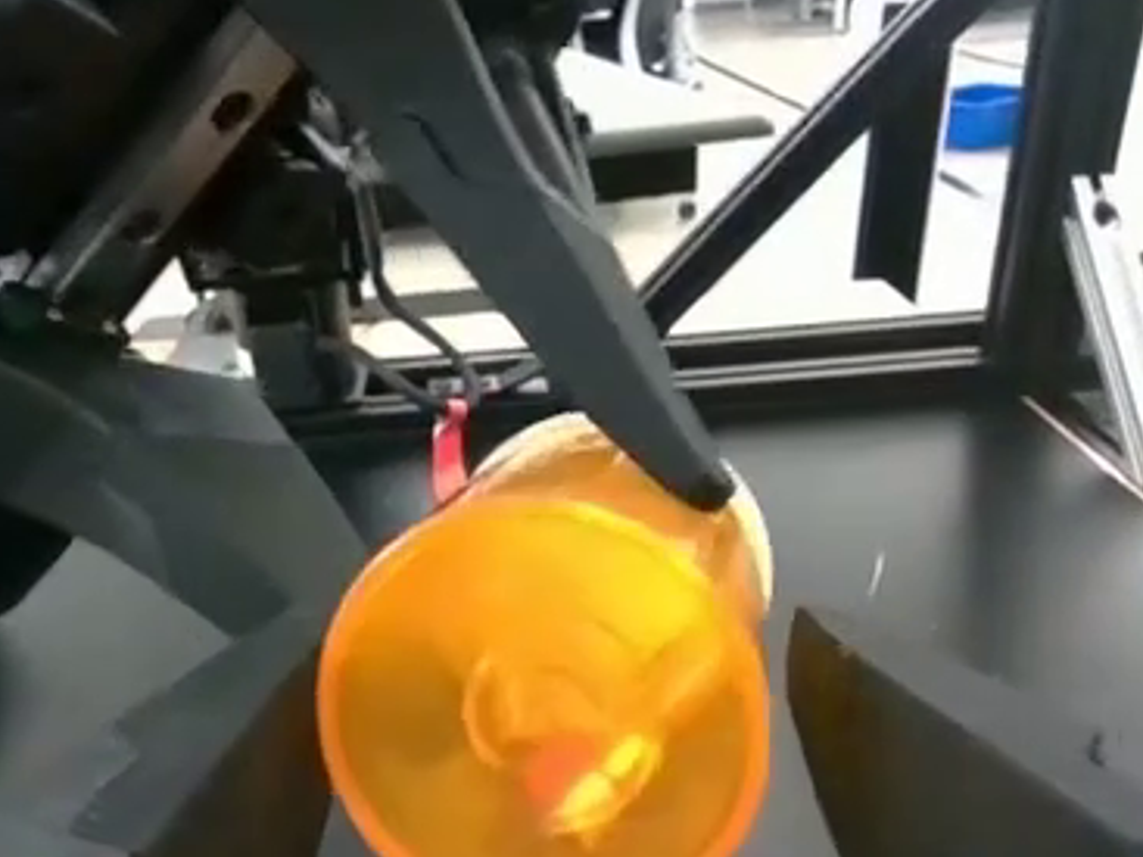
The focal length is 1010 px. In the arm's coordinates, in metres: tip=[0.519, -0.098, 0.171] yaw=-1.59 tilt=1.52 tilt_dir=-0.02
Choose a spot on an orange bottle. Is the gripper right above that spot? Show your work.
Orange bottle: pixel (543, 680)
Spot straight below the gripper: (572, 643)
Error right in the picture ~ -0.005 m
Error up in the picture ~ -0.024 m
Picture right, in the arm's axes = (cos(yaw), sin(yaw)) = (cos(-1.59), sin(-1.59)) = (-0.019, -1.000)
Picture up, in the arm's axes = (-sin(yaw), cos(yaw)) = (1.000, -0.019)
Move = error right * picture right + error up * picture up = -0.005 * (-0.019, -1.000) + (-0.024) * (1.000, -0.019) = (-0.024, 0.005) m
New position = tip + move = (0.519, -0.098) + (-0.024, 0.005) = (0.495, -0.093) m
Distance to move = sqrt((-0.024)**2 + 0.005**2) = 0.025 m
Lined up (within 0.02 m)? 0.025 >= 0.02, so no
